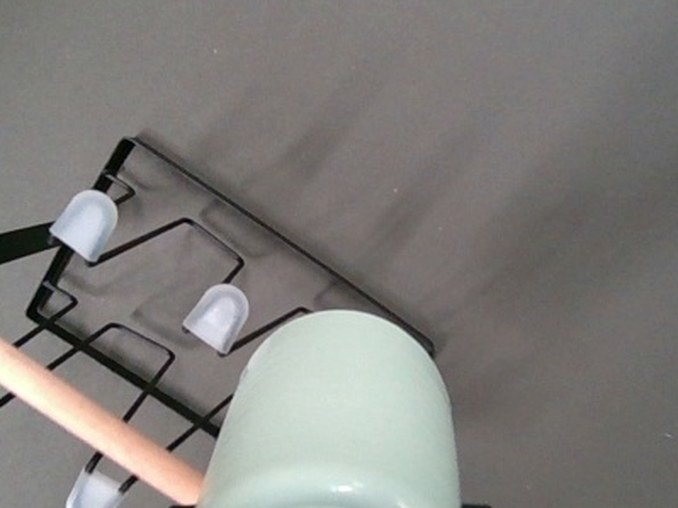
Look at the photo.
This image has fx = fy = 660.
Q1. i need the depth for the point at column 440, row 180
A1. 40 cm

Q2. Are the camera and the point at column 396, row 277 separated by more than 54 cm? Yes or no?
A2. no

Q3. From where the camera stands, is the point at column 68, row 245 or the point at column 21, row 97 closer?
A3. the point at column 68, row 245

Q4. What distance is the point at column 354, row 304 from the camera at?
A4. 41 cm

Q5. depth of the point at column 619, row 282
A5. 40 cm

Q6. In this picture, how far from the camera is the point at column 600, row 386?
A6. 41 cm

